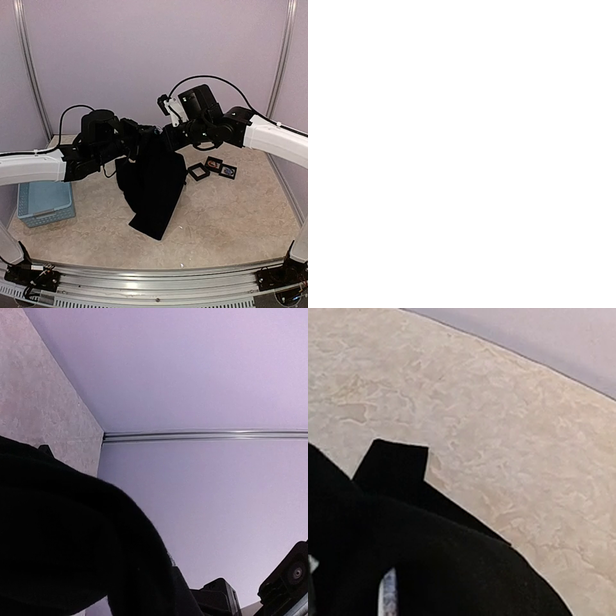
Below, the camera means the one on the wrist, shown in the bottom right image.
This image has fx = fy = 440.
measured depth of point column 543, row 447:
18.5 inches.
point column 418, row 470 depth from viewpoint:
17.1 inches.
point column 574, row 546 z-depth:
16.0 inches.
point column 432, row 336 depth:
22.3 inches.
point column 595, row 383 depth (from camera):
21.2 inches.
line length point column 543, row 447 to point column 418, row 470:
5.5 inches.
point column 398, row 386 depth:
20.1 inches.
